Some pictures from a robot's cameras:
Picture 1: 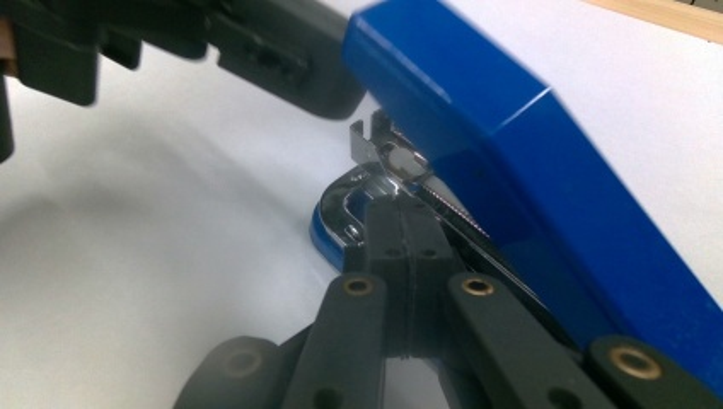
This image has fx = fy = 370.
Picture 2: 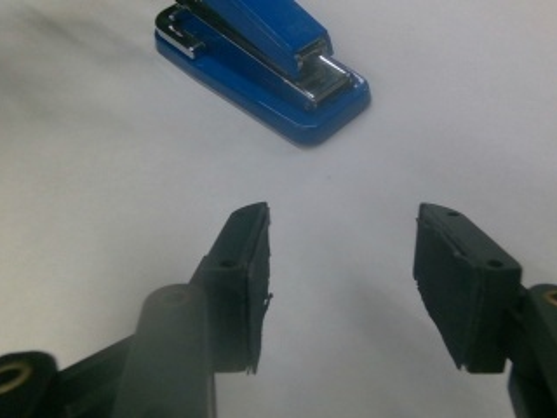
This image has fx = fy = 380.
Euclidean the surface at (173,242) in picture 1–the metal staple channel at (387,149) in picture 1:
9.0 centimetres
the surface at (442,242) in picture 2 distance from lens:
7.8 centimetres
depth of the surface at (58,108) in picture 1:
19.2 centimetres
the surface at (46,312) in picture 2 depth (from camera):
14.8 centimetres
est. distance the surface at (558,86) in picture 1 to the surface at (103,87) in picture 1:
24.5 centimetres
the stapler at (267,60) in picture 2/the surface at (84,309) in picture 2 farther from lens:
the stapler at (267,60) in picture 2
